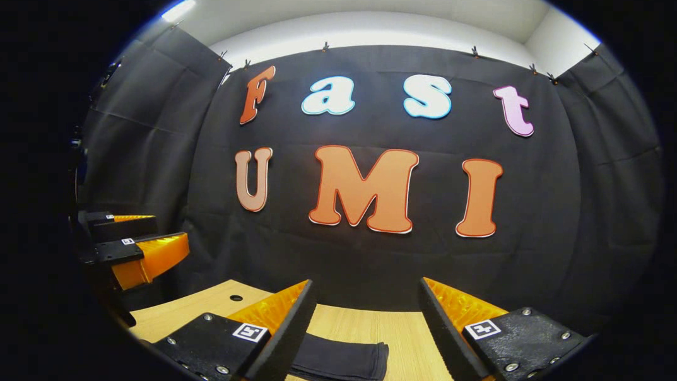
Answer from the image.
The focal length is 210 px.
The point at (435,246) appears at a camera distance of 60.0 cm.
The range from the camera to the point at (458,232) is 58.4 cm.
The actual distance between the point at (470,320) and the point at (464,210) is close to 63.0 cm.
